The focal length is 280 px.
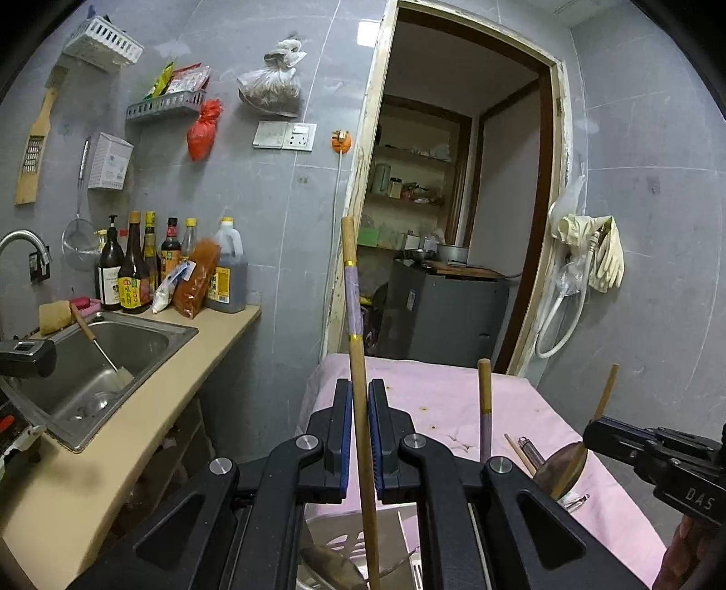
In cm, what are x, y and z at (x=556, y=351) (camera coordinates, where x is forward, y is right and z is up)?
(86.4, 75.5, -13.3)

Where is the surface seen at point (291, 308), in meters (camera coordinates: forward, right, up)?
(0.801, -0.197, 0.024)

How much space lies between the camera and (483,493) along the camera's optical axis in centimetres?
6.1

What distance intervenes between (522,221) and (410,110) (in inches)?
49.09

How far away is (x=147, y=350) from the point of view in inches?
20.14

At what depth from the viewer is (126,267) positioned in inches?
20.47

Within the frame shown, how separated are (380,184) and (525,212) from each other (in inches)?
43.01

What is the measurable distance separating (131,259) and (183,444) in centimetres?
53.4

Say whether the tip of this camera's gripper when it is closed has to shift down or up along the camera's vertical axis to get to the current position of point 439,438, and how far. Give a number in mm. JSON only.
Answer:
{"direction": "down", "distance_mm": 148}

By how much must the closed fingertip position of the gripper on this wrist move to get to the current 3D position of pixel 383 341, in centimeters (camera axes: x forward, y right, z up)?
(152.1, 14.9, -11.6)

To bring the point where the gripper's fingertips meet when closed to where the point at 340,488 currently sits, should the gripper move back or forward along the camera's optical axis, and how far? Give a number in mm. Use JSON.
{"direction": "back", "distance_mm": 63}

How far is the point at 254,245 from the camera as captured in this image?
733 mm

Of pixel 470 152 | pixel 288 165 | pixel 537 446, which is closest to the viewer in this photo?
pixel 537 446

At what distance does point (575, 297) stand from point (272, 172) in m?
1.035

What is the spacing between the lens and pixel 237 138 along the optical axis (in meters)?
0.626

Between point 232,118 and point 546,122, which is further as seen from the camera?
point 546,122

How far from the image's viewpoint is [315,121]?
0.633m

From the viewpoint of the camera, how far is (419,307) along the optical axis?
3.912 ft

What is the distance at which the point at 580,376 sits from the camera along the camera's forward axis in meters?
0.722

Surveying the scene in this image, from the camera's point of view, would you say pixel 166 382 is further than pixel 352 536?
Yes

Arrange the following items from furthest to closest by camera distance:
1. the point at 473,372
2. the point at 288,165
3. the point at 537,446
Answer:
the point at 288,165 > the point at 473,372 > the point at 537,446

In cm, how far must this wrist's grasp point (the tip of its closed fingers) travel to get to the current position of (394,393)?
35.8

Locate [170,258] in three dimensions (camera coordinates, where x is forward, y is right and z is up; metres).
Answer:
(0.657, -0.539, 0.166)

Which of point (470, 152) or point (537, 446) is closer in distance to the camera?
point (537, 446)

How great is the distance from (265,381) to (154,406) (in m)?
0.566

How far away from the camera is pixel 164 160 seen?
61.4 cm

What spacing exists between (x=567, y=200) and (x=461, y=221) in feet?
4.028
